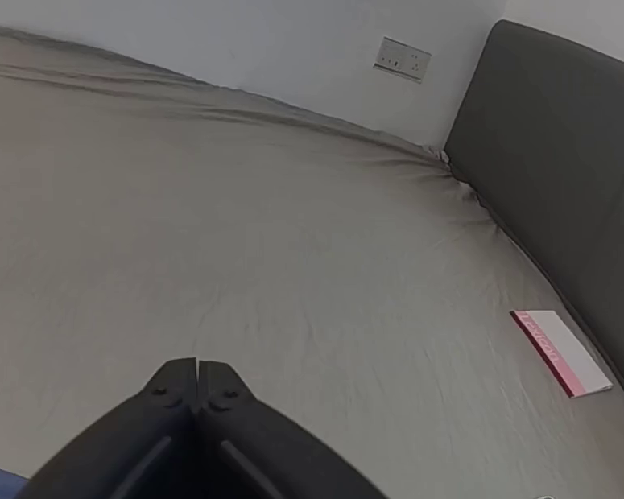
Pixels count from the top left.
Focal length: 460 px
(1) Depth order question: does the spot at pixel (351, 315) come after the spot at pixel (440, 148) going away from the camera? True or false?
Solution: False.
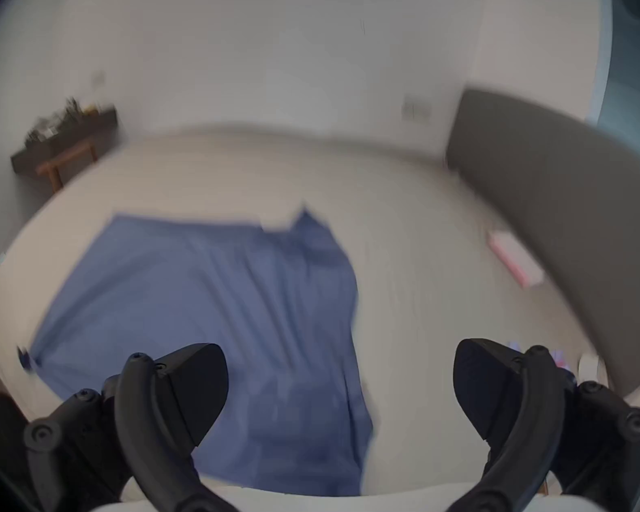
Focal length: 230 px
(2) Depth order question: does the spot at pixel (161, 106) come after the spot at pixel (191, 265) going away from the camera? True or false?
Solution: True.
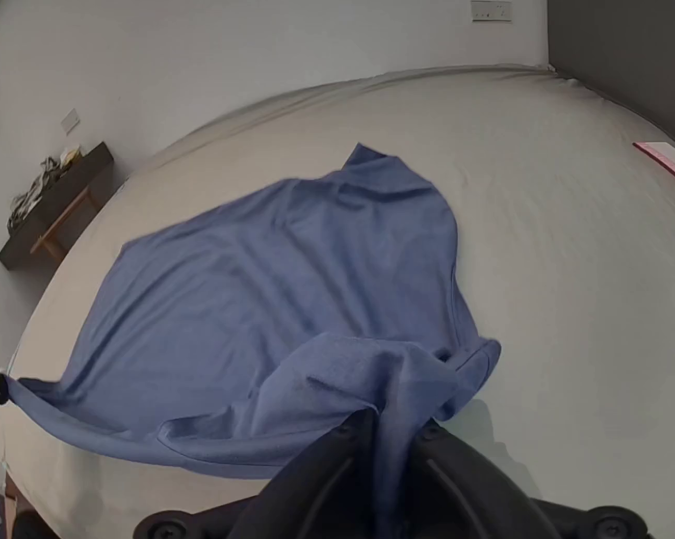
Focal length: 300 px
(3) Depth order question: does the spot at pixel (314, 211) come after the spot at pixel (296, 113) going away from the camera? True or false?
Solution: False.
